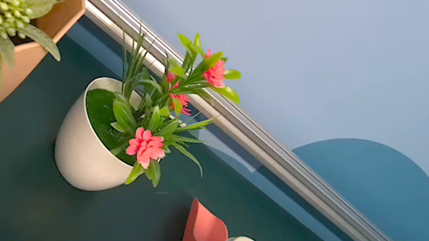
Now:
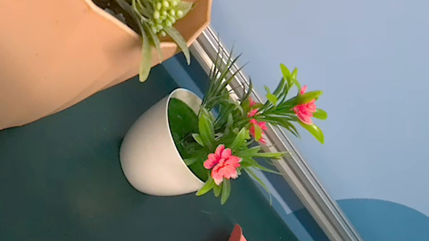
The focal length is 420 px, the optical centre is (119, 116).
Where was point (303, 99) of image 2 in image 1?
[209, 64]
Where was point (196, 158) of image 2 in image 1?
[122, 146]
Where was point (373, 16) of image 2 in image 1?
out of view
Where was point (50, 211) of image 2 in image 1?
out of view
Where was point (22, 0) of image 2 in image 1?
out of view
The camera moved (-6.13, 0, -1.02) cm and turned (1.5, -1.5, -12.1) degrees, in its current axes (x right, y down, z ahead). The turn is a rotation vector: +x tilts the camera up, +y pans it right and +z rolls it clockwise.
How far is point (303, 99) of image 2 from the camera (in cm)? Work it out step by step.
In image 1: (209, 64)
Lens distortion: small
With the camera's turn undone = (209, 64) rotated by (-1.5, 1.5, 12.1) degrees = (228, 96)
Shift in x = 228 - 303 = -75 px
Pixels from centre = 228 - 119 = 109 px
Depth = (focal length * move right - pixels from centre * move ahead) / shift = (420 * (-6.13) - 109 * (-1.02)) / (-75) = (-2574.6 - (-111.18)) / (-75) = -2463.42 / (-75) = 32.8 cm
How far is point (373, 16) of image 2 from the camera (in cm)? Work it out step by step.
In image 1: out of view, so can't triangulate
Estimated depth: about 46.6 cm
